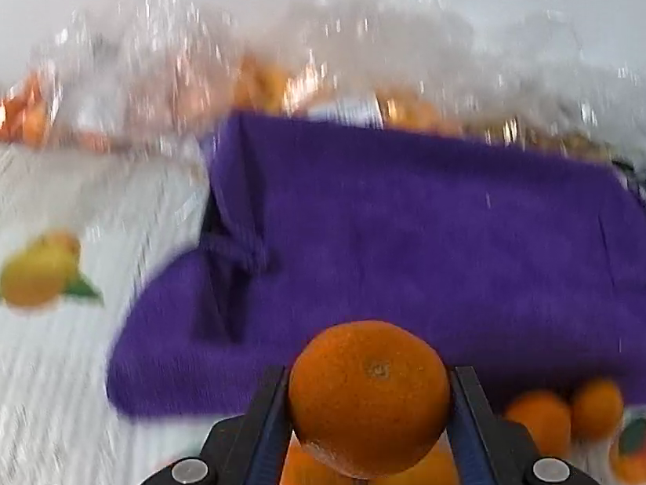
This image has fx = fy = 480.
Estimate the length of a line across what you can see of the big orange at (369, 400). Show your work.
Physical size ≈ 3.8 cm
Endpoints: (355, 321), (383, 476)
Size in pixels = sqrt((383 - 355)^2 + (476 - 321)^2) = 158 px
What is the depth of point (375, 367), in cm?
10.5
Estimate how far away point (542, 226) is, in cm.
36.4
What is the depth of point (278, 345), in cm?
24.6
